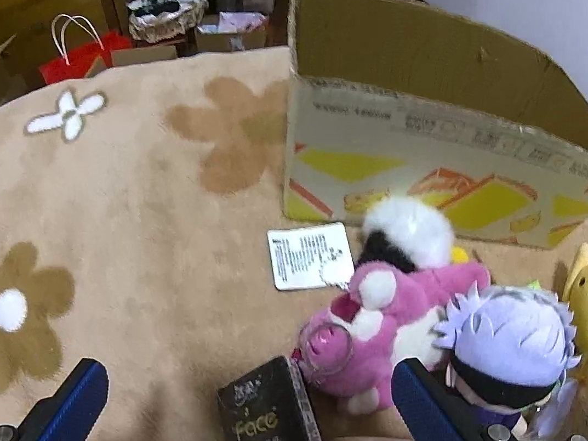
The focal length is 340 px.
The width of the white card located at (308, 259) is 5.1 cm.
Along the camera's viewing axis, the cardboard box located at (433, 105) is 12.0 cm out.
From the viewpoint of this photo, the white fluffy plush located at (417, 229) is 16.8 cm away.
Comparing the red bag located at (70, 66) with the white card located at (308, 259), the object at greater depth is the red bag.
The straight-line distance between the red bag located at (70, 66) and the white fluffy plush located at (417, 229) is 80.1 cm.
